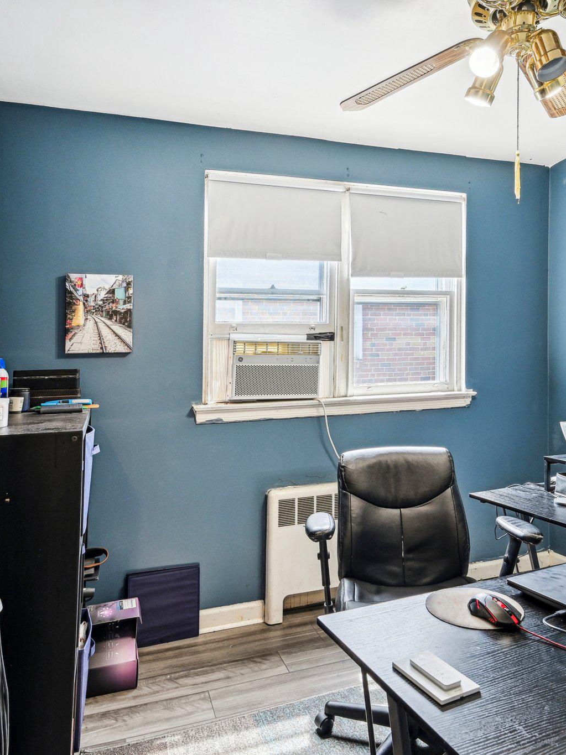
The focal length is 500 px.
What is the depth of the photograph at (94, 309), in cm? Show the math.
Opposite edges: (98, 274), (98, 353)
Physical size ≈ 35.8 cm
Apparent size = 353 - 274 = 79 px
Distance = focal length × physical size / apparent size = 500 × 35.8 / 79 = 226.6 cm
